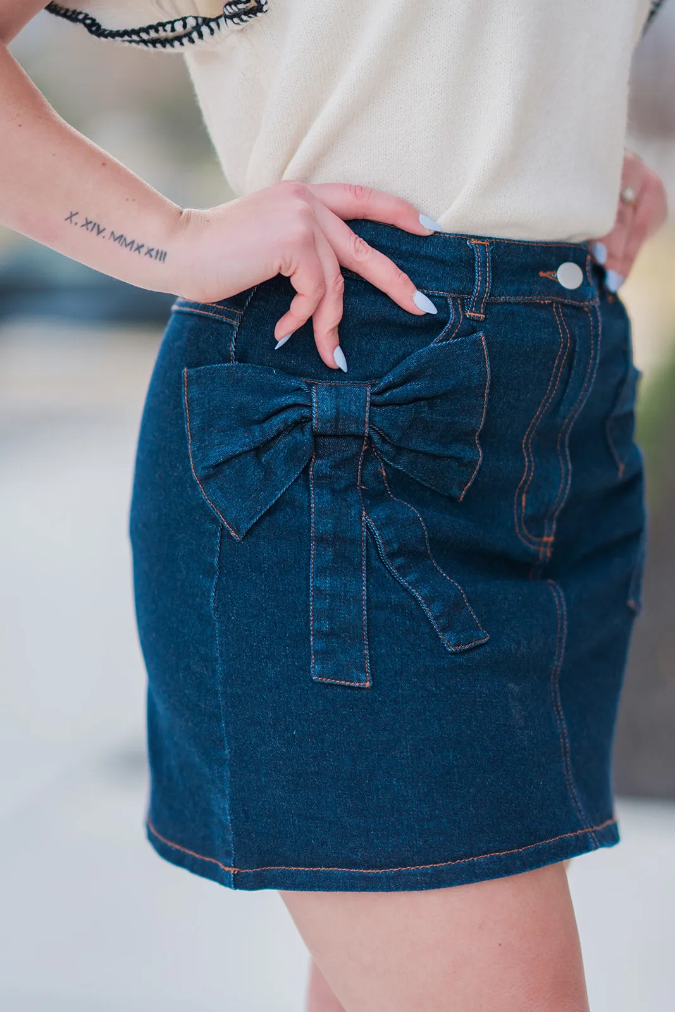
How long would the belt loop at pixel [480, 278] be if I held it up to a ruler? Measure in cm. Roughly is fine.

Roughly 6 centimeters.

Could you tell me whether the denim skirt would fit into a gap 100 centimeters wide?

Yep.

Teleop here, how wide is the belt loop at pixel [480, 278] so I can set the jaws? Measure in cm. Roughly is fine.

Roughly 1 centimeter.

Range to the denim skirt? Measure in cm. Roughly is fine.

Roughly 100 centimeters.

